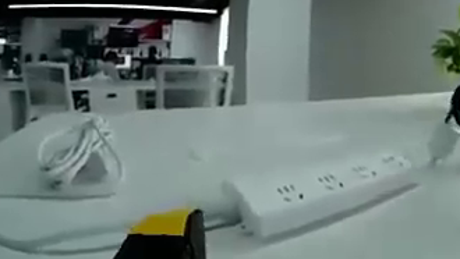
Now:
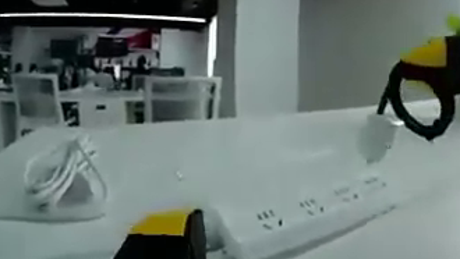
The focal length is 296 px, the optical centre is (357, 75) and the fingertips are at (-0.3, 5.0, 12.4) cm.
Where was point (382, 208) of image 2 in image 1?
[401, 185]
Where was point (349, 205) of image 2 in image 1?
[367, 181]
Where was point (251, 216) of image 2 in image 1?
[272, 190]
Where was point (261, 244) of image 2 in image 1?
[280, 217]
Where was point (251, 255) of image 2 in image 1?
[270, 228]
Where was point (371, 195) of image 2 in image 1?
[389, 173]
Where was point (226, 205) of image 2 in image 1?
[246, 181]
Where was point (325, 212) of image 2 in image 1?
[344, 187]
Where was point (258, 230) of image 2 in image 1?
[279, 203]
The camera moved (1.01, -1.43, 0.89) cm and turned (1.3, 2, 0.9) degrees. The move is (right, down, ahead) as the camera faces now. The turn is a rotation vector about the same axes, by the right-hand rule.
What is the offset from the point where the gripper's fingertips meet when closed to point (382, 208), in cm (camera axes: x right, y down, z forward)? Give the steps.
Same point in image 1: (401, 185)
Lens distortion: too large to triangulate
Depth by eye ≈ 29.6 cm
Right of the camera ≈ 2.7 cm
Down from the camera ≈ 14.3 cm
Offset = (right, down, depth) - fingertips = (2.7, 14.3, 29.6) - (-0.3, 5.0, 12.4) = (3.0, 9.3, 17.2) cm
Between the fingers? no
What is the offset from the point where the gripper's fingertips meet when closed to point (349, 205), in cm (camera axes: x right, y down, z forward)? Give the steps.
Same point in image 1: (367, 181)
Lens distortion: too large to triangulate
Depth by eye ≈ 26.6 cm
Right of the camera ≈ -0.8 cm
Down from the camera ≈ 12.5 cm
Offset = (right, down, depth) - fingertips = (-0.8, 12.5, 26.6) - (-0.3, 5.0, 12.4) = (-0.5, 7.5, 14.2) cm
Between the fingers? no
